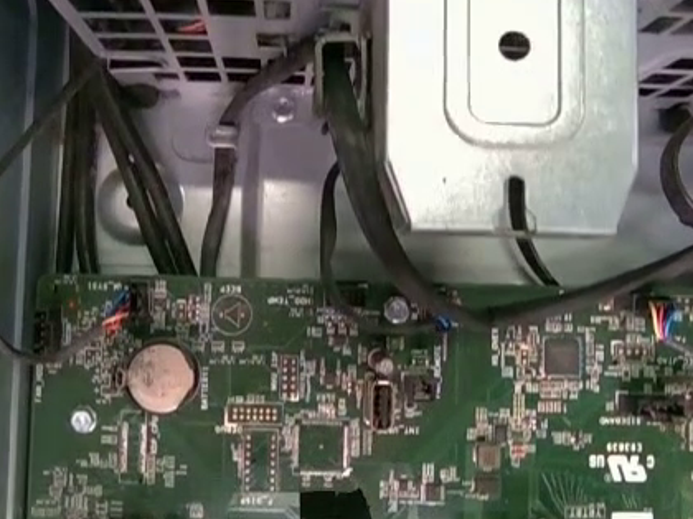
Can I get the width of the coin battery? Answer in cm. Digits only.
2.1
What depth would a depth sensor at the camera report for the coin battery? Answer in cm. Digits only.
19.3
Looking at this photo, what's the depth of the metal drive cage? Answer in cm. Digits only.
12.7
